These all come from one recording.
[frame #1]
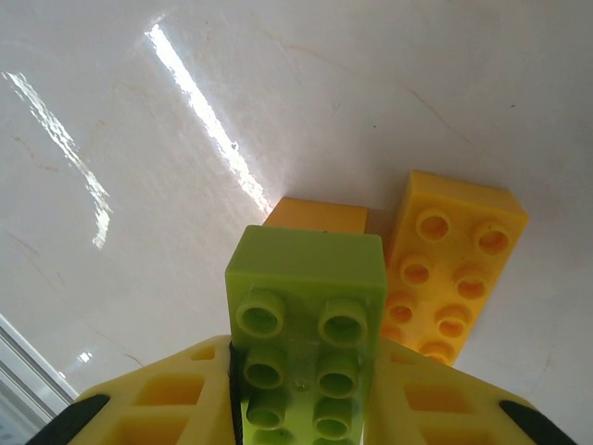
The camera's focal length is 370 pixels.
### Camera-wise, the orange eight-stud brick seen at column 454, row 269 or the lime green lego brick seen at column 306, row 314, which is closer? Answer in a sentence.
Comparing the orange eight-stud brick seen at column 454, row 269 with the lime green lego brick seen at column 306, row 314, the nearer to the camera is the lime green lego brick.

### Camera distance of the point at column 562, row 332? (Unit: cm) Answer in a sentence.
Along the camera's viewing axis, the point at column 562, row 332 is 13.1 cm out.

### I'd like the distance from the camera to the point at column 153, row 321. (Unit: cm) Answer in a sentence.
In camera coordinates, the point at column 153, row 321 has a depth of 18.2 cm.

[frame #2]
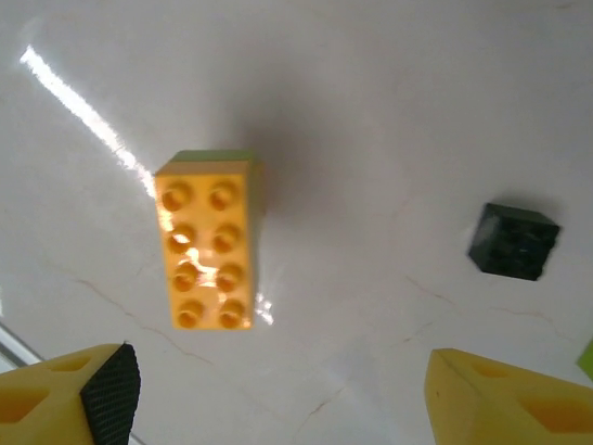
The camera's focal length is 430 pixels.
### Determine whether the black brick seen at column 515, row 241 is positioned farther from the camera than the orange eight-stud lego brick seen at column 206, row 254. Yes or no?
yes

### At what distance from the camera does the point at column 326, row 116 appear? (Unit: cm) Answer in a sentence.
From the viewpoint of this photo, the point at column 326, row 116 is 21.1 cm away.

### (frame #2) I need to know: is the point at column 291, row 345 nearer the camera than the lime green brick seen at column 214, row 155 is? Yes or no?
no

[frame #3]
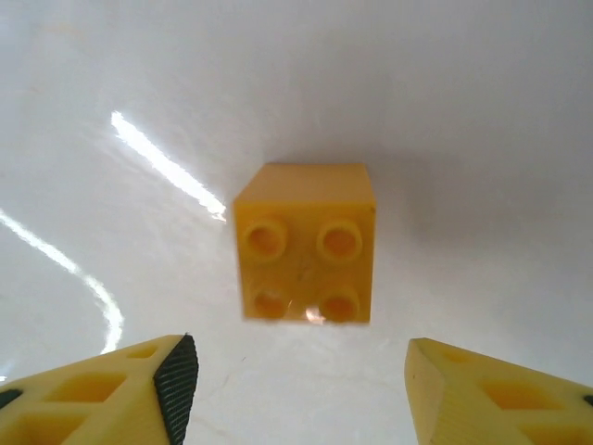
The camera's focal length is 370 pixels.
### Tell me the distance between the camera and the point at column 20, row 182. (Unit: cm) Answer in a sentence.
The point at column 20, row 182 appears at a camera distance of 12.6 cm.

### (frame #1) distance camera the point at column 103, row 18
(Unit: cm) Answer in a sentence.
The distance from the camera to the point at column 103, row 18 is 12.0 cm.

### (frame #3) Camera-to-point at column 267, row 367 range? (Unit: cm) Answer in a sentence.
Looking through the camera, the point at column 267, row 367 is about 14.5 cm away.

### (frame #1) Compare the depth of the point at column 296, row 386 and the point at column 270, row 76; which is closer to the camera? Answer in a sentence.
Comparing the point at column 296, row 386 and the point at column 270, row 76, the smaller distance from the camera belongs to the point at column 296, row 386.

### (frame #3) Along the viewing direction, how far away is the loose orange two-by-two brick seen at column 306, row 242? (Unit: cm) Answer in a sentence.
The loose orange two-by-two brick seen at column 306, row 242 has a depth from the camera of 8.0 cm.

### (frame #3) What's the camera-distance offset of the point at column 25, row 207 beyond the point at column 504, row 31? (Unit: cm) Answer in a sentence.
The depth of the point at column 25, row 207 exceeds that of the point at column 504, row 31 by 3.6 cm.

